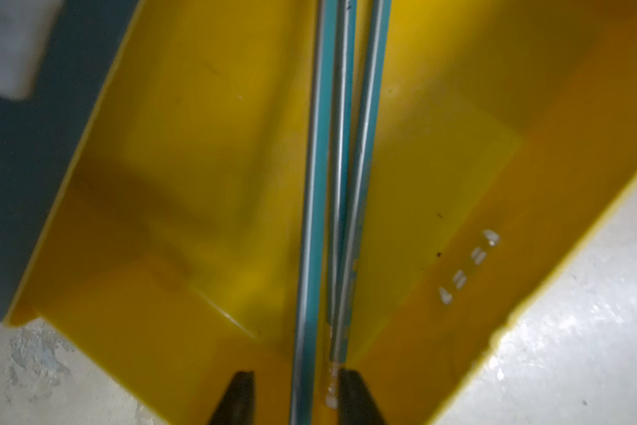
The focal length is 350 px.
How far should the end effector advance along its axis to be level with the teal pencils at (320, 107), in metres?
0.060 metres
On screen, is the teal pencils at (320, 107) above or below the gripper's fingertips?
above
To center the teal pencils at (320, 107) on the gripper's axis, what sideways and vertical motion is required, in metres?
right: 0.006 metres; up: 0.059 metres
